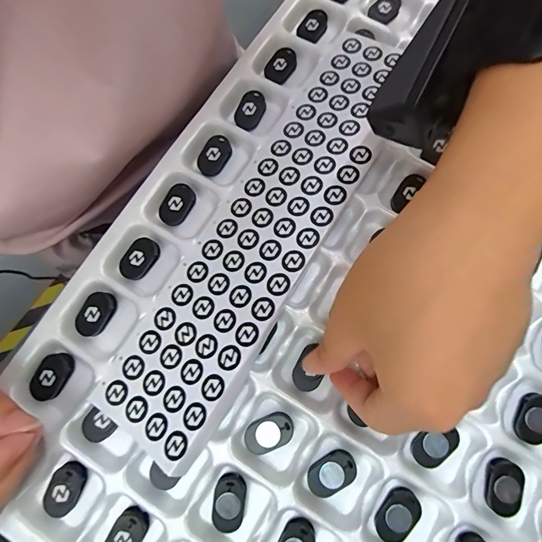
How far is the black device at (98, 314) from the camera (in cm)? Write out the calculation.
Opposite edges: (108, 293), (82, 336)
Actual span ≈ 3.2 cm
Apparent span = sqrt((108 - 82)^2 + (336 - 293)^2) = 50 px
Focal length ≈ 360 px
Distance = focal length * actual span / apparent span = 360 * 3.2 / 50 = 23.0 cm
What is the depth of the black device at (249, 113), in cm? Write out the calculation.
Opposite edges: (259, 92), (241, 128)
Actual span ≈ 2.9 cm
Apparent span = sqrt((259 - 241)^2 + (128 - 92)^2) = 40 px
Distance = focal length * actual span / apparent span = 360 * 2.9 / 40 = 26.1 cm
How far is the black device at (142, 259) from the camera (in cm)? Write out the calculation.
Opposite edges: (153, 240), (125, 278)
Actual span ≈ 3.0 cm
Apparent span = sqrt((153 - 125)^2 + (278 - 240)^2) = 47 px
Distance = focal length * actual span / apparent span = 360 * 3.0 / 47 = 23.0 cm
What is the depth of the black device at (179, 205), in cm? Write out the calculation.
Opposite edges: (189, 186), (165, 224)
Actual span ≈ 3.0 cm
Apparent span = sqrt((189 - 165)^2 + (224 - 186)^2) = 45 px
Distance = focal length * actual span / apparent span = 360 * 3.0 / 45 = 24.0 cm
